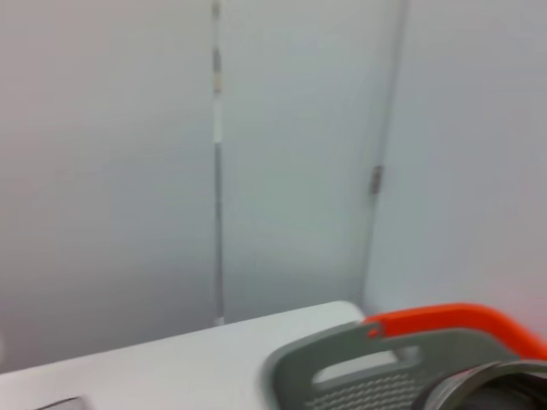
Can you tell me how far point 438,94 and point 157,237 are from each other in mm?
443

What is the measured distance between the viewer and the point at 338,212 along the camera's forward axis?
0.822m

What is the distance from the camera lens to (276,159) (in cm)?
75.5

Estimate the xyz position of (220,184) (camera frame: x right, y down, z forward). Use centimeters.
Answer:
(-8.6, -3.5, 75.6)

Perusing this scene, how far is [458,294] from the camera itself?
2.185 ft

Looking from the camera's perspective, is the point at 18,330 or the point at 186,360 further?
the point at 18,330

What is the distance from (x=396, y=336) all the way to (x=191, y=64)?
1.365 feet

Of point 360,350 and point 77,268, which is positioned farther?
point 77,268

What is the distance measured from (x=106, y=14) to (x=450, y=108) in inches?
16.96

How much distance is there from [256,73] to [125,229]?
11.59 inches

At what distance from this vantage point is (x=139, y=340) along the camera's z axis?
2.791ft

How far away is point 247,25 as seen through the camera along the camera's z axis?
660 mm

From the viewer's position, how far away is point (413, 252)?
2.496 feet

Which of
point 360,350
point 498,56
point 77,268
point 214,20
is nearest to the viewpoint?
point 360,350

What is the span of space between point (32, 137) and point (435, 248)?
550 millimetres

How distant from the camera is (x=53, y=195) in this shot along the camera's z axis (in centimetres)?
71.2

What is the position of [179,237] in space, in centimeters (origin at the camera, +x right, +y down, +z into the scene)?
(-15.0, 4.6, 78.6)

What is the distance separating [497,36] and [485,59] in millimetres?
27

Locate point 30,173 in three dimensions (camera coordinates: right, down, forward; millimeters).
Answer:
(-329, -45, 692)

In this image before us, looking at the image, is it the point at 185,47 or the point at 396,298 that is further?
the point at 396,298

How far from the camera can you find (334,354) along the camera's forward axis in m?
0.471

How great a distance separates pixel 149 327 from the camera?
844 mm

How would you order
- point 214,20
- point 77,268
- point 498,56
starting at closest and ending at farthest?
point 498,56
point 214,20
point 77,268
